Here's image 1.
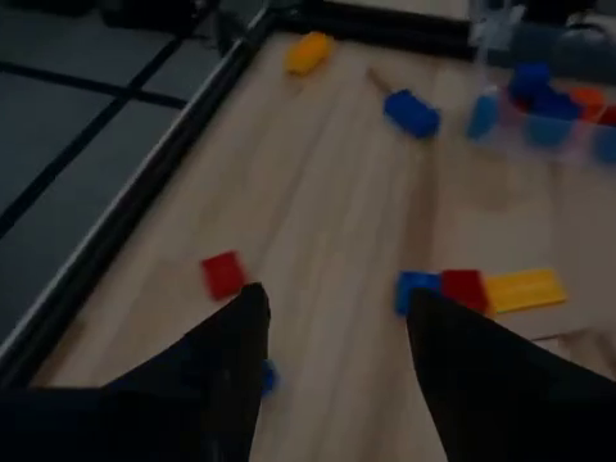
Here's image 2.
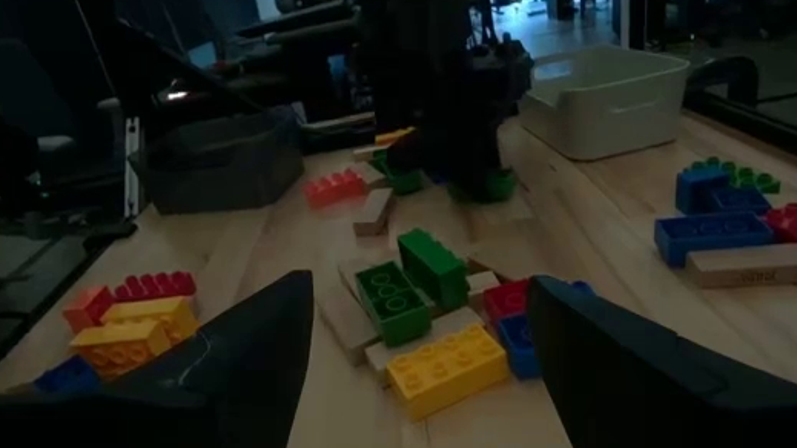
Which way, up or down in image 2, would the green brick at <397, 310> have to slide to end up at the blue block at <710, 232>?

up

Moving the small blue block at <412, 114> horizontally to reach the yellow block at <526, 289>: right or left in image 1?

right

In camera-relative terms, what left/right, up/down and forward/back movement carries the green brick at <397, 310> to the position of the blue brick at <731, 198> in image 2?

right by 0.255 metres, up by 0.070 metres, forward by 0.065 metres

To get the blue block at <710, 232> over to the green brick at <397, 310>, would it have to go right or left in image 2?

left

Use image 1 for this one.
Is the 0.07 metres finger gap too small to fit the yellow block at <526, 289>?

nope

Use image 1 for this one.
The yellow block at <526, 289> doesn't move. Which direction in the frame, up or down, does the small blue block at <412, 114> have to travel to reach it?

down

